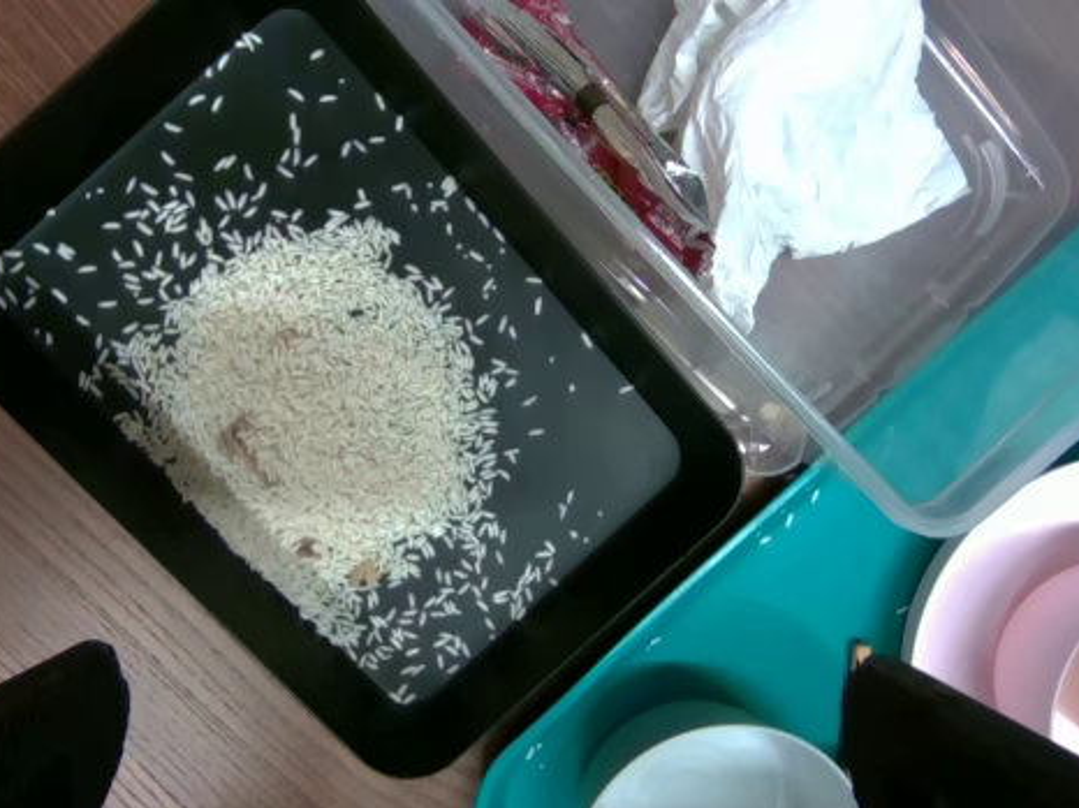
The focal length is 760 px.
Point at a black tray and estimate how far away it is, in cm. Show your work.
Location: (35, 174)
Edge pixels: (70, 84), (579, 650)
Size in the image = √((579 − 70)² + (650 − 84)²) = 761 px
Physical size ≈ 28.8 cm
Distance from the camera = focal length × physical size ÷ size in the image = 760 × 28.8 ÷ 761 = 28.8 cm
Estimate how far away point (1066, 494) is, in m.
0.33
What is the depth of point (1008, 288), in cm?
32.6
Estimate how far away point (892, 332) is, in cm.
32.5
